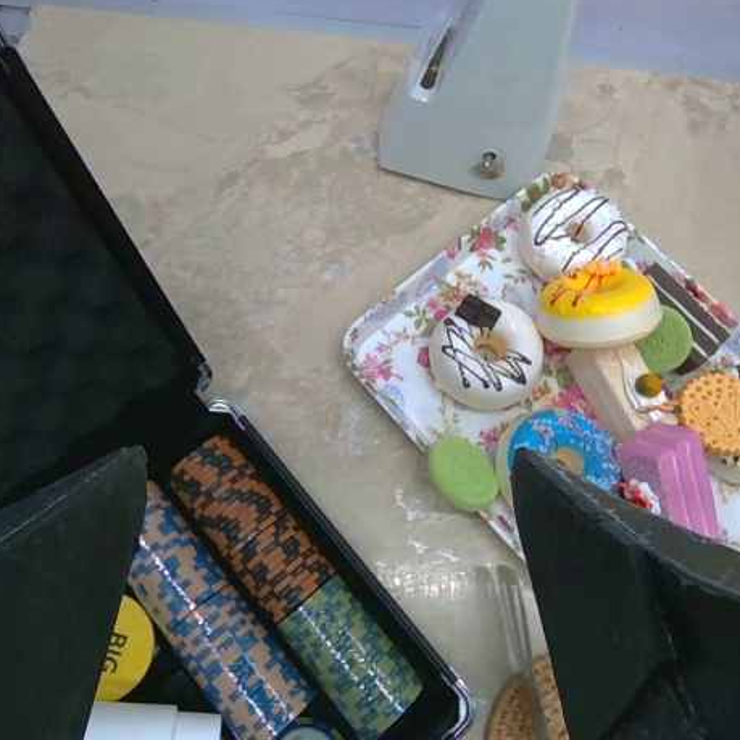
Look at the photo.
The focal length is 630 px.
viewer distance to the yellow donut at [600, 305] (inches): 13.3
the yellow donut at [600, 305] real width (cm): 6.6
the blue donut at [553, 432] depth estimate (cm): 34.5
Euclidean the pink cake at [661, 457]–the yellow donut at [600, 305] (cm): 8.5
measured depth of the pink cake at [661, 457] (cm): 31.7
